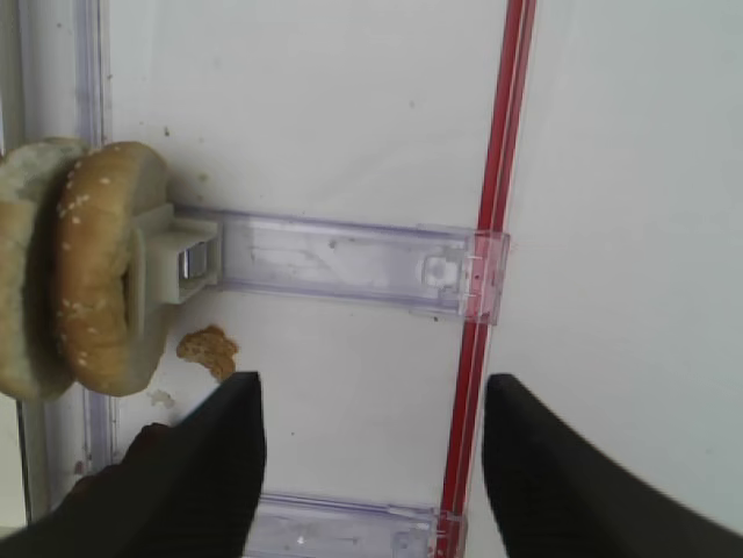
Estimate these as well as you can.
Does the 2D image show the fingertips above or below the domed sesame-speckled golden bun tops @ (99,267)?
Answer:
In the 2D image, the fingertips are below the domed sesame-speckled golden bun tops @ (99,267).
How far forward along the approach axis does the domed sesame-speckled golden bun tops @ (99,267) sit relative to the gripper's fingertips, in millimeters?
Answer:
About 51 mm, forward only.
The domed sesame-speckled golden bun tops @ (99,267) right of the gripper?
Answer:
No
